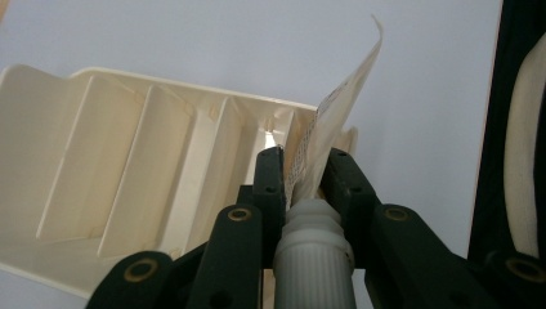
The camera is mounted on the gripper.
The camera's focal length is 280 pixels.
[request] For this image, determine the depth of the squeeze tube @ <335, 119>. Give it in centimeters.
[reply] Roughly 11.0 cm.
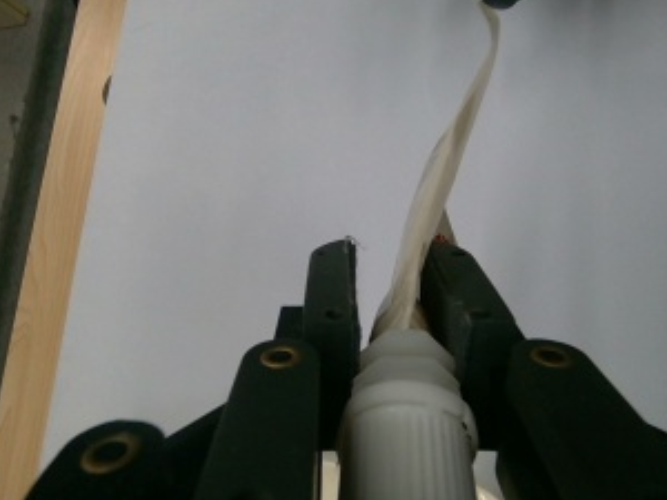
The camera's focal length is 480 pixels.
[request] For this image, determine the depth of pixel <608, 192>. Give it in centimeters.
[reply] Roughly 32.2 cm.
